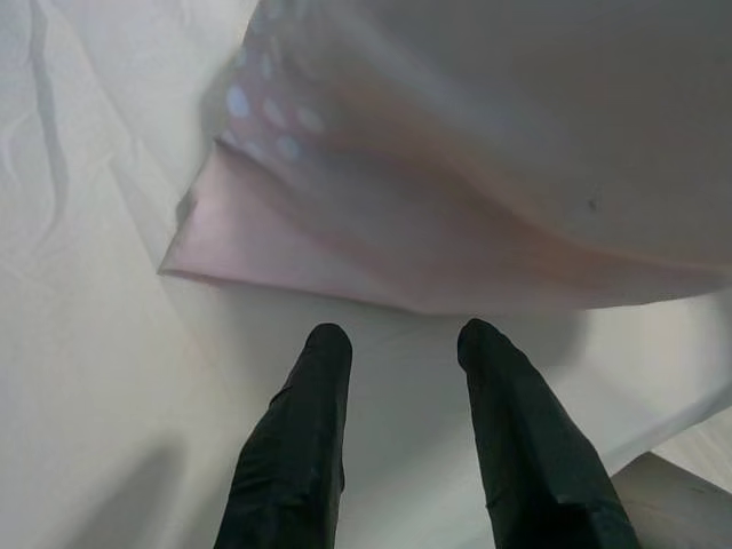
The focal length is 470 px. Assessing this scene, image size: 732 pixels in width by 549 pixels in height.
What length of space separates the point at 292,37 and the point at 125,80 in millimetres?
141

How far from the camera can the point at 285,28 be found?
170 mm

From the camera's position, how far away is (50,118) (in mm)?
237

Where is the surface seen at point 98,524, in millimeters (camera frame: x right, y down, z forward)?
(-90, 83, 158)

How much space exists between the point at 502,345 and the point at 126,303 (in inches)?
6.47

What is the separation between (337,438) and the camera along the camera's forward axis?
7.1cm

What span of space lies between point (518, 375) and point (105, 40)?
0.302m

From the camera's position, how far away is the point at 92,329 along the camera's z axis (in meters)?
0.187

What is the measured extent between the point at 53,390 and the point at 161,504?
2.32 inches

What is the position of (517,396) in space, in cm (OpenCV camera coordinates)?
(2.3, 1.9, 7.4)

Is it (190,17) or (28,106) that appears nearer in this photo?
(28,106)

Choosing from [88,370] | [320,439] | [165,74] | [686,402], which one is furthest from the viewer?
[165,74]

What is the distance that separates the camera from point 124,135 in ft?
0.780

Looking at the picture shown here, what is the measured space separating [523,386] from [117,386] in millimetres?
160

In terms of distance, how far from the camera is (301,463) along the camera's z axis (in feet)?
0.210

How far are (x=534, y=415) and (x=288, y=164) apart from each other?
0.149 meters

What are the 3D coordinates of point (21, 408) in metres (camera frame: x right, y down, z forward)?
(-0.125, 0.048, 0.170)

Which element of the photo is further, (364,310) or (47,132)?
(47,132)

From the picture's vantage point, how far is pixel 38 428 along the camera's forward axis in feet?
0.550

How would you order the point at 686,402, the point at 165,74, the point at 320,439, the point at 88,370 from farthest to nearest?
1. the point at 165,74
2. the point at 686,402
3. the point at 88,370
4. the point at 320,439

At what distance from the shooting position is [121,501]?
16.2cm

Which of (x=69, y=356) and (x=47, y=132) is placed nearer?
(x=69, y=356)

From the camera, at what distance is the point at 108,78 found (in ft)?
0.844
